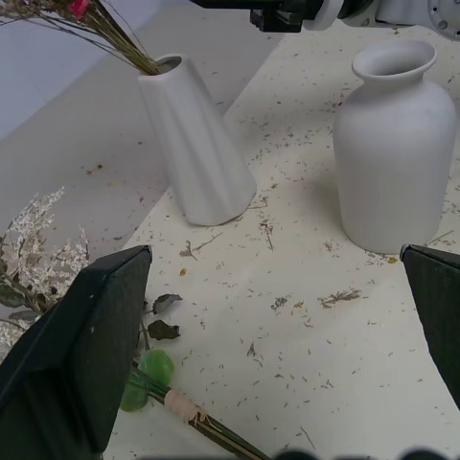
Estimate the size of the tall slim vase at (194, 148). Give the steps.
Real size ≈ 13.4 cm
Edge pixels: (157, 74), (229, 218)
Size in the image = √((229 − 157)² + (218 − 74)²) = 161 px
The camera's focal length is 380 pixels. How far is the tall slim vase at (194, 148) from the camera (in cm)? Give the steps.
Distance = focal length × real size ÷ size in the image = 380 × 13.4 ÷ 161 = 31.6 cm
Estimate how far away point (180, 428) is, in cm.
24.0
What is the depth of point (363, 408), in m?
0.220
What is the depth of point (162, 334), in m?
0.262
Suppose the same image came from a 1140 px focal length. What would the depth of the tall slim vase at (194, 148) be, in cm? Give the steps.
Distance = focal length × real size ÷ size in the image = 1140 × 13.4 ÷ 161 = 94.9 cm
